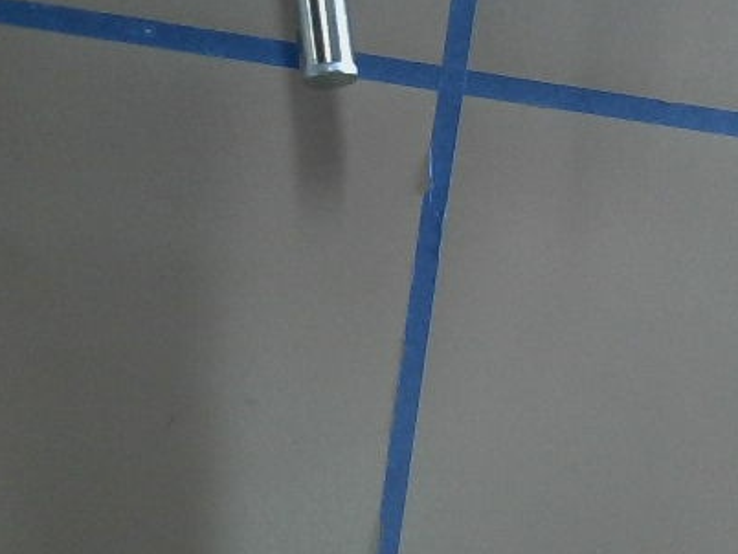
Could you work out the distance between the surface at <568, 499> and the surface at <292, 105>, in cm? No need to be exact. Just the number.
20
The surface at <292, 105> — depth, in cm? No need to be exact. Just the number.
34
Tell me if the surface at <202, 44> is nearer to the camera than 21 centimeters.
Nope.
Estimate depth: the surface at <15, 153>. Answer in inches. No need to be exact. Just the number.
13
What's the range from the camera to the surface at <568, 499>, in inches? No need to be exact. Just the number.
14
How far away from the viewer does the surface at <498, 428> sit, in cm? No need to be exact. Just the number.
35
